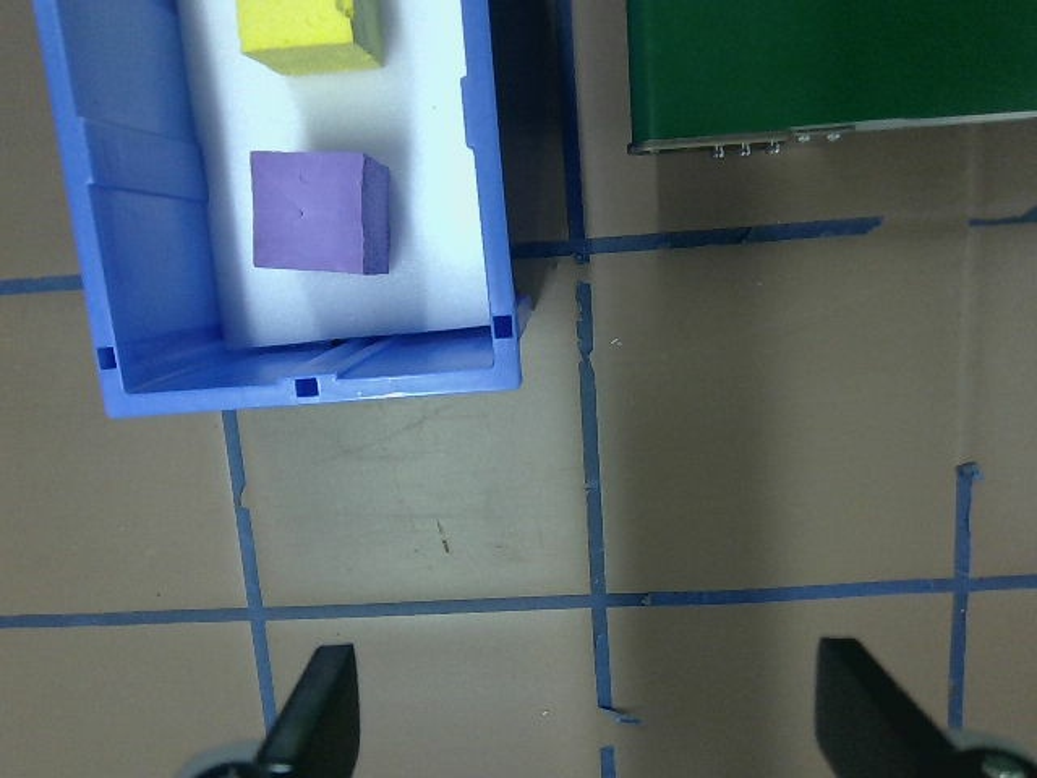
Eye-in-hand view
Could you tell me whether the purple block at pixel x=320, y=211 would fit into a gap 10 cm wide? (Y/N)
Y.
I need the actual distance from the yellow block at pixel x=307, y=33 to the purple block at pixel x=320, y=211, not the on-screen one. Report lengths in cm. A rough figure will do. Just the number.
9
